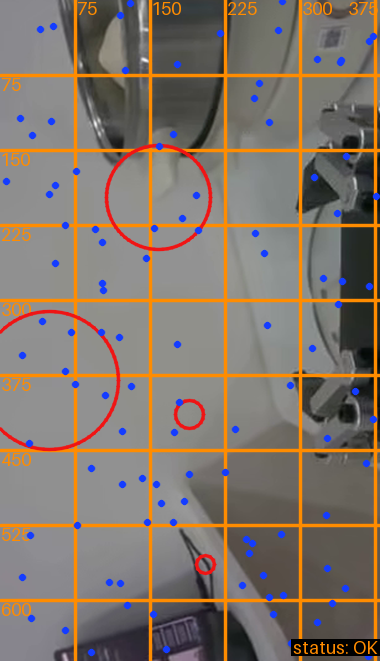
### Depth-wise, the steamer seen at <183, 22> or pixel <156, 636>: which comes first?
The steamer seen at <183, 22>

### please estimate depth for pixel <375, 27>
300 mm

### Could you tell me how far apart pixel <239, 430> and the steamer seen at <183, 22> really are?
618 mm

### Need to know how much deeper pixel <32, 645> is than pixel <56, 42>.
106 mm

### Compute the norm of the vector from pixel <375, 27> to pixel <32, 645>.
914 mm

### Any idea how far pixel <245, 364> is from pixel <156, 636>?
454 mm

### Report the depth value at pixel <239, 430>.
730 mm

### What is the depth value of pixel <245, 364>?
721 mm

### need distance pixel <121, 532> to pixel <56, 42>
766 mm

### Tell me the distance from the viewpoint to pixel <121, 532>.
692 mm

